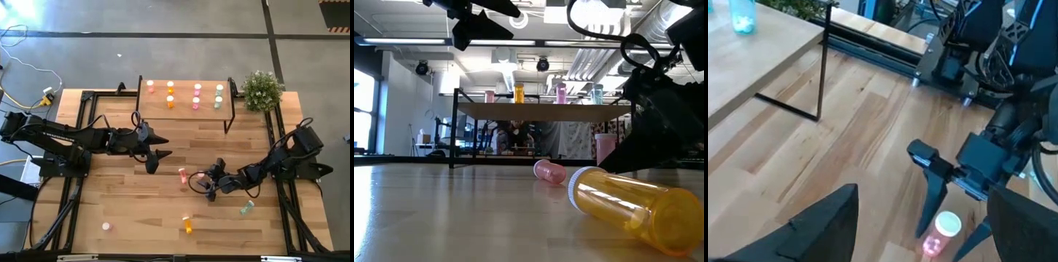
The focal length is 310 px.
How far is point (1036, 107) from me, looking through this camera?
Options: 60.2 centimetres | 15.1 centimetres | 30.2 centimetres
30.2 centimetres

Is the capped pink bottle at pixel (941, 233) farther from the camera than point (892, 77)?
Options: No | Yes
No

Who's closer to the camera, point (998, 208) or point (1023, 139)?
Options: point (998, 208) | point (1023, 139)
point (998, 208)

